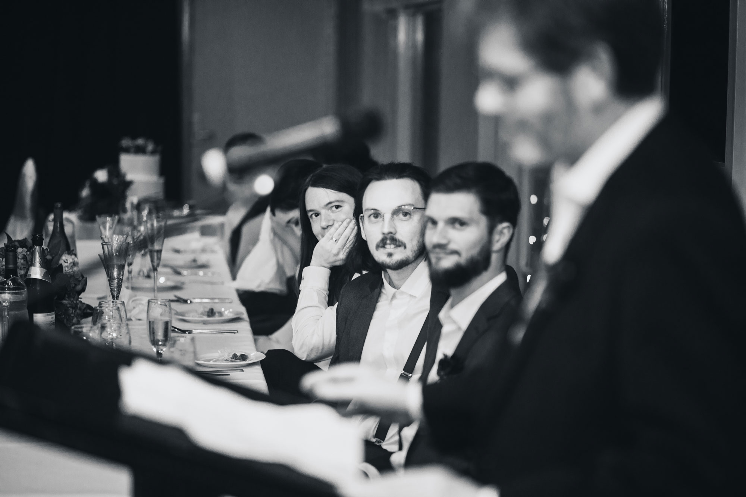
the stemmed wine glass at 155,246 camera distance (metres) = 4.62
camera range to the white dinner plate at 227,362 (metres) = 3.43
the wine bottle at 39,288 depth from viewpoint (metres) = 3.60
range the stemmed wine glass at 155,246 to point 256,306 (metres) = 0.80
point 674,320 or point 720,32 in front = point 674,320
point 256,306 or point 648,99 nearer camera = point 648,99
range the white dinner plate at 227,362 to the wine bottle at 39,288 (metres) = 0.63
